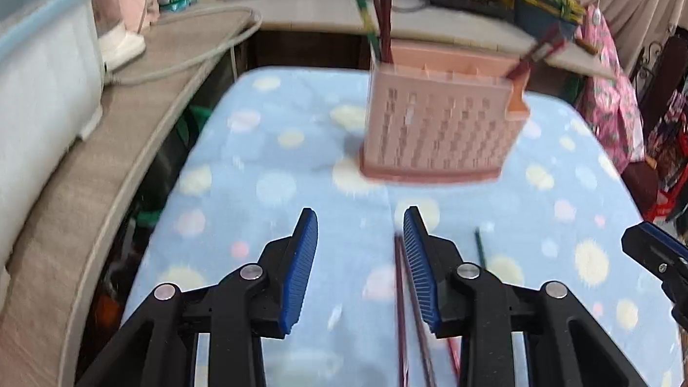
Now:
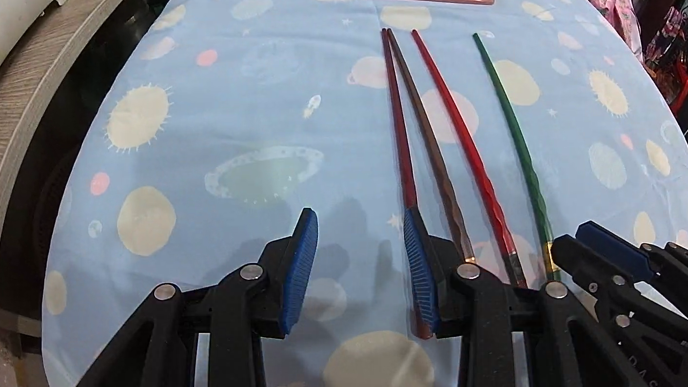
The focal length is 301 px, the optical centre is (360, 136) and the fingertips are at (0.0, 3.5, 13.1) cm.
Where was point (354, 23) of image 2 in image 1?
[370, 225]
